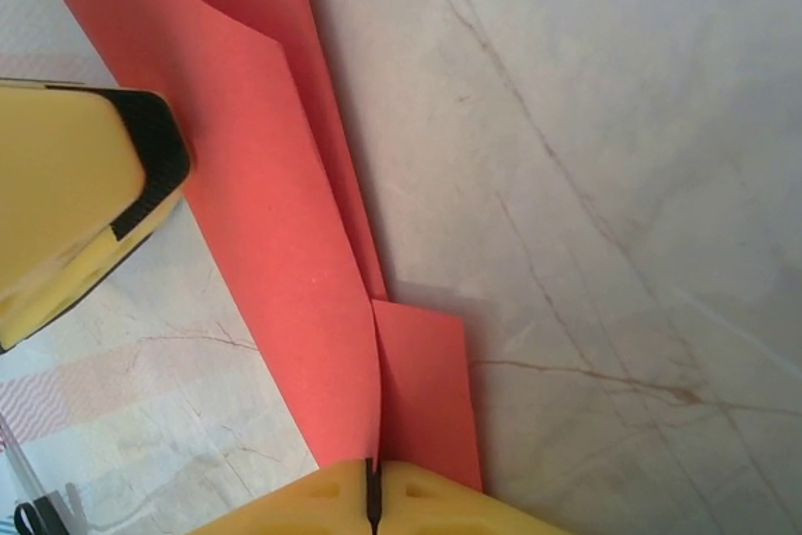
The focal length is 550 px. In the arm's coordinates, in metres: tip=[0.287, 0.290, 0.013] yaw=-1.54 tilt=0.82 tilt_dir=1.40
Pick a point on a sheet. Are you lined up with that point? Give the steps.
Sheet: pixel (275, 197)
Spot straight below the gripper: (391, 480)
Error right in the image ≈ -0.020 m
Error up in the image ≈ 0.049 m
Image right, in the arm's axes = (cos(yaw), sin(yaw)) = (cos(-1.54), sin(-1.54)) = (0.031, -1.000)
Image up, in the arm's axes = (-sin(yaw), cos(yaw)) = (1.000, 0.031)
Move = error right × image right + error up × image up = -0.020 × (0.031, -1.000) + 0.049 × (1.000, 0.031) = (0.048, 0.022) m
New position = tip + move = (0.287, 0.290) + (0.048, 0.022) = (0.335, 0.312) m
Distance to move = √(0.048² + 0.022²) = 0.053 m
Lined up (within 0.02 m)? 0.053 ≥ 0.02, so no
